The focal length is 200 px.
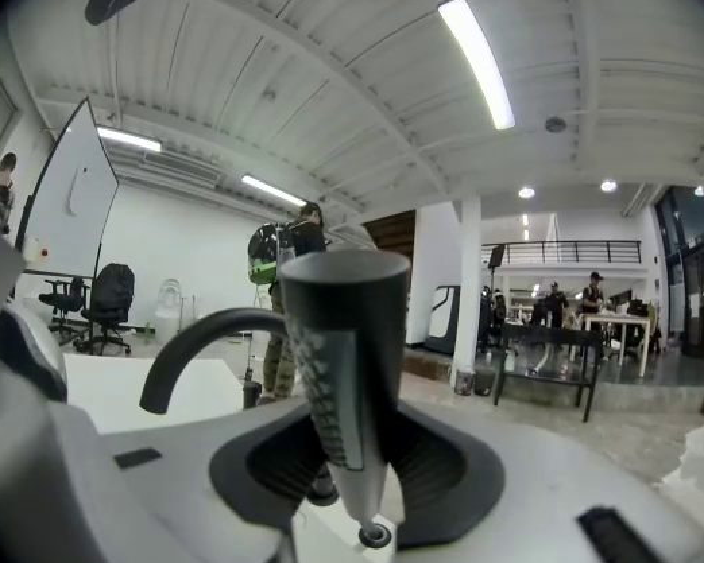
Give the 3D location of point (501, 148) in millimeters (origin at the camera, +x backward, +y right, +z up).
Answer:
(-1866, 1757, 1635)

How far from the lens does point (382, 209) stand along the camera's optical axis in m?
3.611

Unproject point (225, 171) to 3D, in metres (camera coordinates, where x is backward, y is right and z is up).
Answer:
(-2.971, -2.149, 1.892)

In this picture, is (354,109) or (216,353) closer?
(354,109)

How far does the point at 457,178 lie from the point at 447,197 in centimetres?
32.9

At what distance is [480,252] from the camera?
7.740 ft

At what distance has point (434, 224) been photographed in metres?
3.539

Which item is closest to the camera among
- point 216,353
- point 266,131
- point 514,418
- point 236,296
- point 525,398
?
point 514,418

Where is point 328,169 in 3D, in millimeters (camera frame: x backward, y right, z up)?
(-2951, -374, 1748)

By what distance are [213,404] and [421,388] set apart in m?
2.298

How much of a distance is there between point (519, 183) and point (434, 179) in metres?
1.144

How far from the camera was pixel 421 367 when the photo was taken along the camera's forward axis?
2.578 metres

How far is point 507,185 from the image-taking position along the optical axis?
2146mm

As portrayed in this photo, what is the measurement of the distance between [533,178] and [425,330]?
274.9cm

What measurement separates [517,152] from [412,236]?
247.5 cm

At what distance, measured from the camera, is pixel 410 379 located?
8.116 feet

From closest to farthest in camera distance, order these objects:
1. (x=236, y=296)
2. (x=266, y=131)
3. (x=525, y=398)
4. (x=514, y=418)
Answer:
(x=514, y=418) → (x=525, y=398) → (x=266, y=131) → (x=236, y=296)

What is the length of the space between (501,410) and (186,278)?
5.036 meters

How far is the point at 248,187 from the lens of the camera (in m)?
3.638

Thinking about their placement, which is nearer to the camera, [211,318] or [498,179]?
[211,318]

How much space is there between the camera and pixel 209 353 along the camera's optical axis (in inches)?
100.66

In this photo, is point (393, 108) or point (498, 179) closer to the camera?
point (393, 108)

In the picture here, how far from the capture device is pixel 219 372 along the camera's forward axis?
2.189ft
